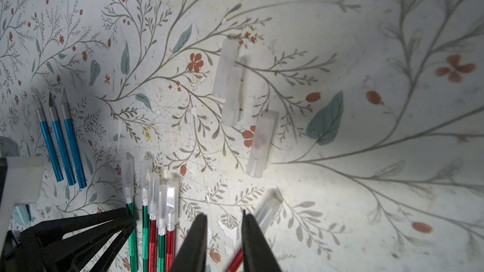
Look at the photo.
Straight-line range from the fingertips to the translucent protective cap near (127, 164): 17 centimeters.
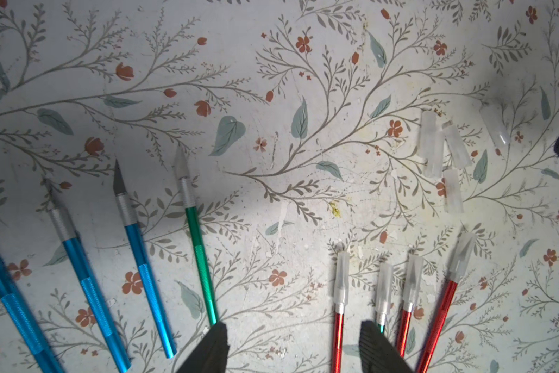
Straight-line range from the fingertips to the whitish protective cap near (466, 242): 22 centimeters.
